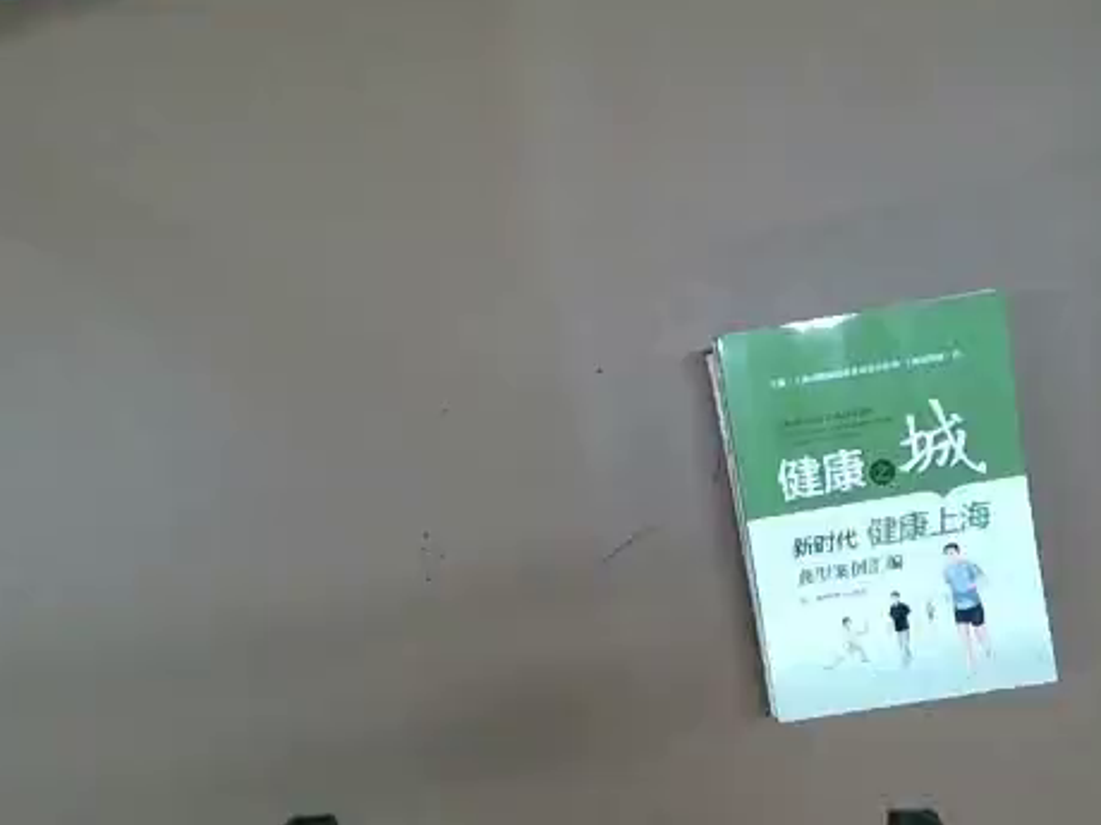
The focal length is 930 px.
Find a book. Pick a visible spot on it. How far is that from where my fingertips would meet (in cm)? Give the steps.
Where the fingertips would meet: pixel (622, 816), depth ≈ 15.6 cm
Book: pixel (870, 426), depth ≈ 55.7 cm
Ahead = object depth - fingertip depth = 55.7 - 15.6 = 40.1 cm
Right of the fingertips ≈ 12.7 cm
Down from the fingertips ≈ -9.4 cm
Distance = sqrt(ahead^2 + right^2 + down^2) = sqrt(40.1^2 + 12.7^2 + (-9.4)^2) = 43.1 cm
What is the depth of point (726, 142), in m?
0.592
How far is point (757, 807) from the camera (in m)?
0.612
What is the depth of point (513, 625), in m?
0.608
